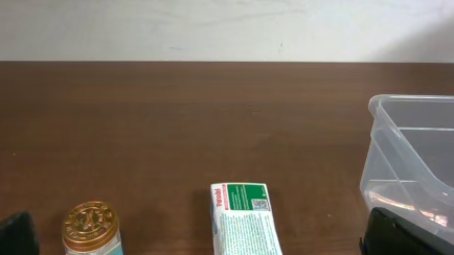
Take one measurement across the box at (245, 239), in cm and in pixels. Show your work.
Actual size: about 4.9 cm
Edges: (214, 241), (278, 238)
Size in the image = sqrt((278 - 214)^2 + (241 - 238)^2) = 64 px
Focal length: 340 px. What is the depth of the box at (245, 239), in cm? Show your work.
Distance from the camera = focal length * actual size / size in the image = 340 * 4.9 / 64 = 26.0 cm
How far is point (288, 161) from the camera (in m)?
0.386
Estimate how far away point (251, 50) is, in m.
0.625
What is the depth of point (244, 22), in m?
0.597
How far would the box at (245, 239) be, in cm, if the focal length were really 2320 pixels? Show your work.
Distance from the camera = focal length * actual size / size in the image = 2320 * 4.9 / 64 = 177.6 cm
